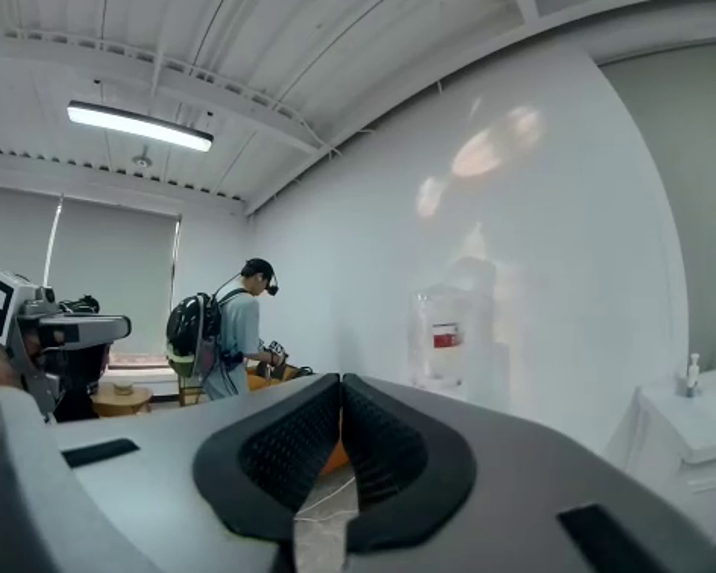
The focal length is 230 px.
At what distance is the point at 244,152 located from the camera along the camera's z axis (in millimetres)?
1913

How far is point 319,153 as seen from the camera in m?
1.823

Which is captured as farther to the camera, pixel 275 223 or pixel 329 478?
pixel 275 223

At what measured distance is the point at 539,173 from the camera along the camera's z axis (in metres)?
0.854

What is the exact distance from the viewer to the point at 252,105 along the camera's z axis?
1.318 m

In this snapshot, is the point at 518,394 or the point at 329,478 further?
the point at 329,478

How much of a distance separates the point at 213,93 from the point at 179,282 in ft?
7.421

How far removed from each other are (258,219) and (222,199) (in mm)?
603

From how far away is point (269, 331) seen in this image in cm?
262.2

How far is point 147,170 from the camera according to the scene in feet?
6.063

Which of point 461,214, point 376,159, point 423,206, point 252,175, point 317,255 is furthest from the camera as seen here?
point 252,175

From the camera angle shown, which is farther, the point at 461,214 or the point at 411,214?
the point at 411,214

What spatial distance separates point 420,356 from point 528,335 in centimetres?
50.5

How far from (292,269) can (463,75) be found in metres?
2.193

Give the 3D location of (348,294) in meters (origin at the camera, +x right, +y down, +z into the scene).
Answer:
(-0.074, 0.064, 1.725)

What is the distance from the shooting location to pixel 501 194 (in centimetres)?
99.1

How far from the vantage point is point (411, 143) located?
1.350m

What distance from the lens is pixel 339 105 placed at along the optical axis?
147.0 cm

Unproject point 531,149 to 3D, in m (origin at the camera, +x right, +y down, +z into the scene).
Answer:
(0.868, -0.652, 0.862)

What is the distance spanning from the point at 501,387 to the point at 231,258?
3.237 m

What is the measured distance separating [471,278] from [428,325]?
1.252 feet

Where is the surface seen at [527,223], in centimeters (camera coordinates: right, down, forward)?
(79.4, -27.8, 91.4)

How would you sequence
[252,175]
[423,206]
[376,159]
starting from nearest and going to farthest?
[423,206], [376,159], [252,175]
